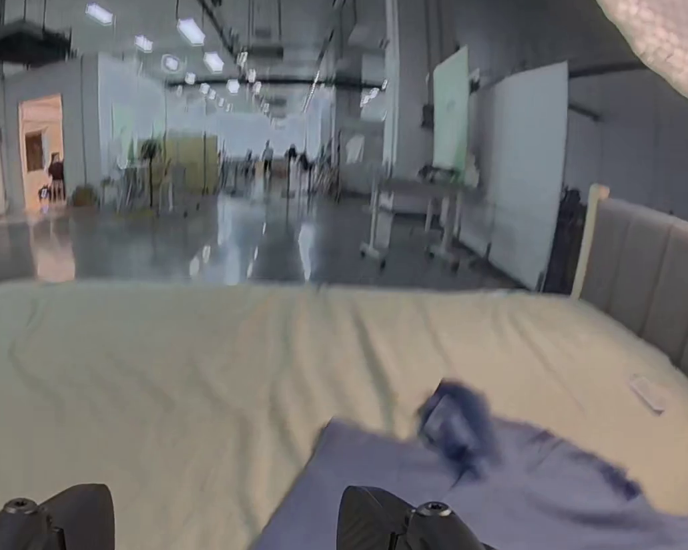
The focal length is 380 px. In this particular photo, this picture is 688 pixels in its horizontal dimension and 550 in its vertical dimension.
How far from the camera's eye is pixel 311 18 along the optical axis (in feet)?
21.475

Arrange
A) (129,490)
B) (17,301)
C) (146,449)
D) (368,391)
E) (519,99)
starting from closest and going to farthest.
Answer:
(129,490) < (146,449) < (368,391) < (17,301) < (519,99)

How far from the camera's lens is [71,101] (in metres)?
5.246

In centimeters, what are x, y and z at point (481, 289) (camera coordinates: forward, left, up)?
(299.4, -111.1, -9.0)

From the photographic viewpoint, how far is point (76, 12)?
4750 millimetres

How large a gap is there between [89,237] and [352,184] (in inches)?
190.17

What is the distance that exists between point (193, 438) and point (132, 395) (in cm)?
14.1

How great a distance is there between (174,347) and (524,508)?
62.1 cm

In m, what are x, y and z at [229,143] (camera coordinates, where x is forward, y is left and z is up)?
(6.842, 2.047, 2.565)

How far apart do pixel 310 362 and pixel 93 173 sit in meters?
6.918

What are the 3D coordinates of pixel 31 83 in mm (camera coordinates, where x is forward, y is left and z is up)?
(4939, 5460, 3972)

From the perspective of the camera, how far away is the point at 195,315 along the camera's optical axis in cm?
79.0

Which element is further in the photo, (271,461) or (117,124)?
(117,124)

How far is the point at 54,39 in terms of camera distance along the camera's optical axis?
14.995ft

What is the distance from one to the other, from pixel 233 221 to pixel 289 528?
471.4cm

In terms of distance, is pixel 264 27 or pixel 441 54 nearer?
pixel 441 54

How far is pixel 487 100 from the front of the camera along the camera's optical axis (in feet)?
12.086

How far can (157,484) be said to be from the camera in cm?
33.8

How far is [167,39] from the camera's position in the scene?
19.800ft

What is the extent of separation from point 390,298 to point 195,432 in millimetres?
691

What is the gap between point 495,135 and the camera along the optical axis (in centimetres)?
358.6

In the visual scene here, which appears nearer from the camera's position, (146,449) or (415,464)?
(146,449)

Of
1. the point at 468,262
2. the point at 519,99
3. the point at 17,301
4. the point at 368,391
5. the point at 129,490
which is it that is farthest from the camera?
the point at 468,262
